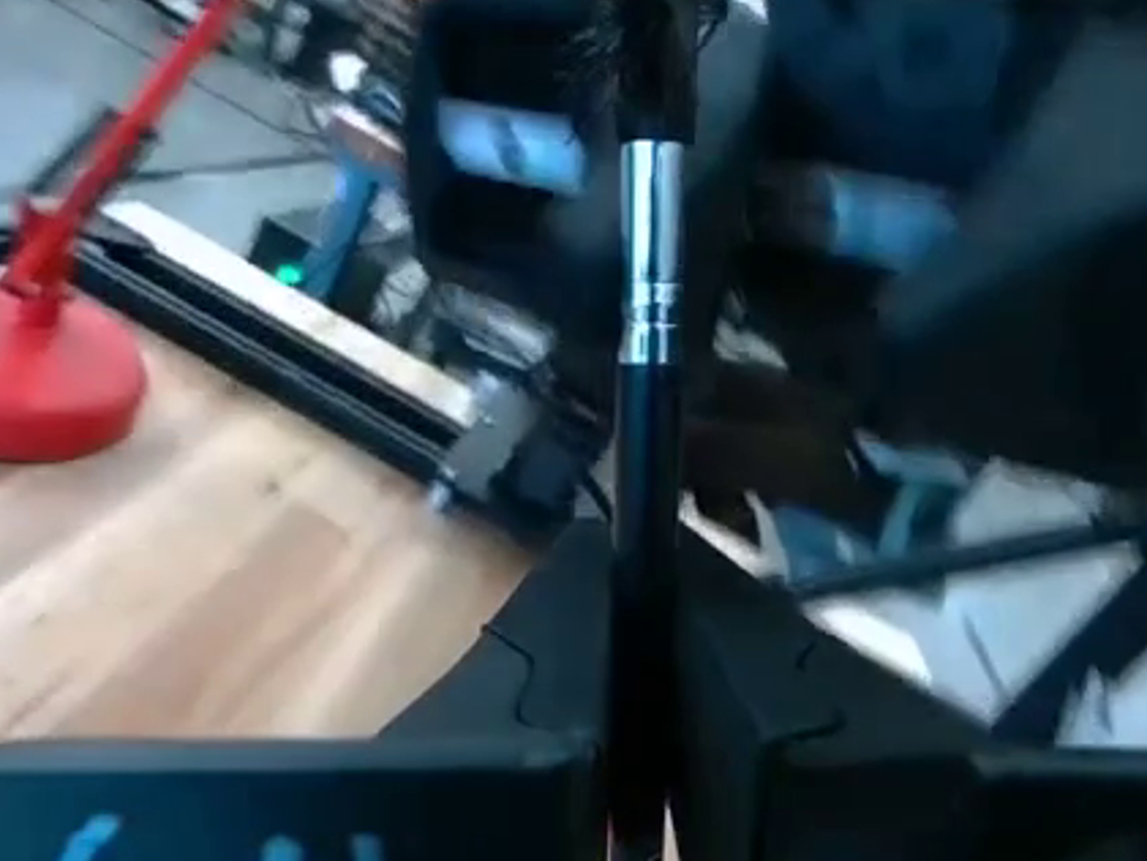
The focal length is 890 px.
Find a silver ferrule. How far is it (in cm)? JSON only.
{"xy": [647, 156], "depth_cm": 8.7}
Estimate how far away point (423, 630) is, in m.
0.46
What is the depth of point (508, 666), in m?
0.07
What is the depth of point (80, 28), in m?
4.28
